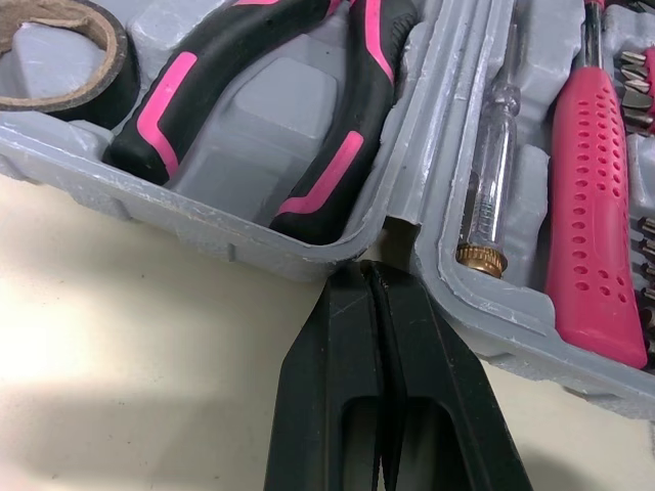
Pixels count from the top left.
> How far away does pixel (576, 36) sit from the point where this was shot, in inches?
5.8 in
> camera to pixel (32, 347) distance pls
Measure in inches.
3.1 in
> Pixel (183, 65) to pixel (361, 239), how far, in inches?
2.4 in
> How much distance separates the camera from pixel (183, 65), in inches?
3.7 in
